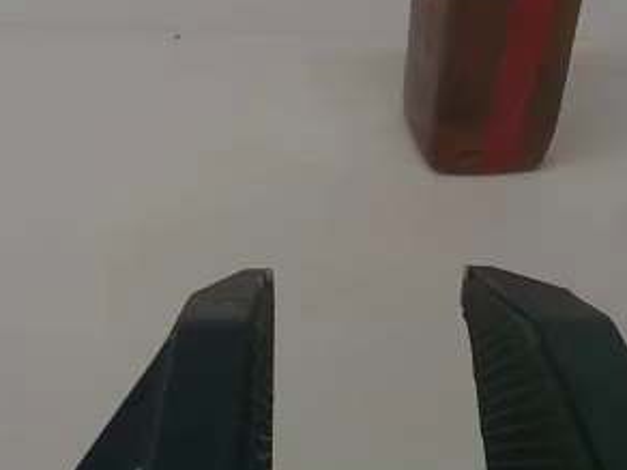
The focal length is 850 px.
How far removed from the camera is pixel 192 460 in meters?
0.066

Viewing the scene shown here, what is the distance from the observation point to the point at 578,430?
6.7cm

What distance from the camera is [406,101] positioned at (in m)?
0.283

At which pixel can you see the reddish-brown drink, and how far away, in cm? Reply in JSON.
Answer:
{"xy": [484, 69], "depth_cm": 24.4}

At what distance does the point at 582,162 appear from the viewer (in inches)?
10.80

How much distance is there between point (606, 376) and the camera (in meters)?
0.072

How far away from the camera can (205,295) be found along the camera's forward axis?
3.47 inches

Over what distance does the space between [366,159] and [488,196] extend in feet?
0.136

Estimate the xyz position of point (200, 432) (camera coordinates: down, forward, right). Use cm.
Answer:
(1.6, 6.8, -0.9)

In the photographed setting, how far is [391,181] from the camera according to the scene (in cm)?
26.7

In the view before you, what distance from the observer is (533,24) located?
237 mm

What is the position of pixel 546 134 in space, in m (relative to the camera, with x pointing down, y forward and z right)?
(-0.031, 0.259, 0.071)
